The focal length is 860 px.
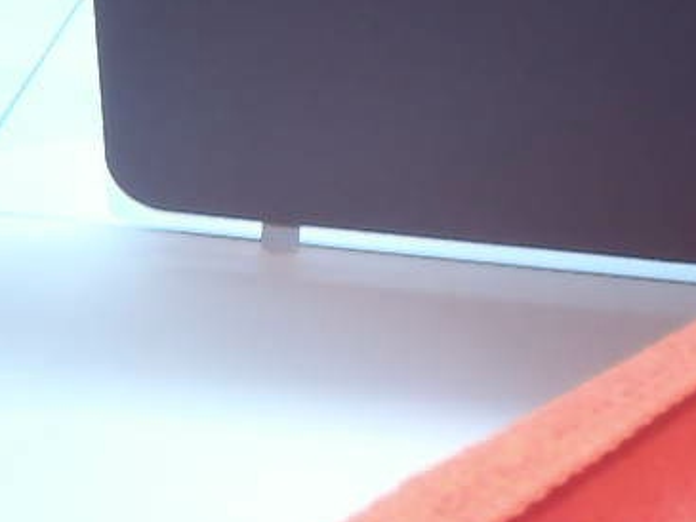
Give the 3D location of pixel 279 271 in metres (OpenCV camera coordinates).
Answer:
(-0.041, 0.006, 0.510)

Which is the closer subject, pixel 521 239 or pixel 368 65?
pixel 368 65

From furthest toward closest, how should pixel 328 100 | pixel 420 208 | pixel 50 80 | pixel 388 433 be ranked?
pixel 50 80 → pixel 420 208 → pixel 328 100 → pixel 388 433

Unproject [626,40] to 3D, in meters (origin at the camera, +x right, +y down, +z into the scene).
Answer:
(0.139, -0.110, 0.438)

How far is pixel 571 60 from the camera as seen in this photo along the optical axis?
444 mm

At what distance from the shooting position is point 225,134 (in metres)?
0.471

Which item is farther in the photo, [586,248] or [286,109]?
[586,248]

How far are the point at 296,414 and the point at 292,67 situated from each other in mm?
177

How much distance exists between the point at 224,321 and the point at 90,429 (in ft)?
0.325

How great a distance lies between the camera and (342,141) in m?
0.474

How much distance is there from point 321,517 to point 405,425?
0.070 metres

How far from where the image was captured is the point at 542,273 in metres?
0.538

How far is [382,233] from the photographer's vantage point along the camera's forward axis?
0.514 m

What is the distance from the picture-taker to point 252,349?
0.454 m

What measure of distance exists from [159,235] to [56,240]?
0.059 meters

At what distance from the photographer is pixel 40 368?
0.425 m

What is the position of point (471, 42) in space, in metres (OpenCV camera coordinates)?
(0.062, -0.110, 0.438)

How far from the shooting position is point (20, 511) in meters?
0.359

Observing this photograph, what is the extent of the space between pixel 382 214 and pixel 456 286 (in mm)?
63

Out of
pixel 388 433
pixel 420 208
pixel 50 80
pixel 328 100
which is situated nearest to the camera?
pixel 388 433

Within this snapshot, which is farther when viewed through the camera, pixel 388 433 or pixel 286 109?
pixel 286 109

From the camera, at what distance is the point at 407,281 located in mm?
517

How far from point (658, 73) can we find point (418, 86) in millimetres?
122
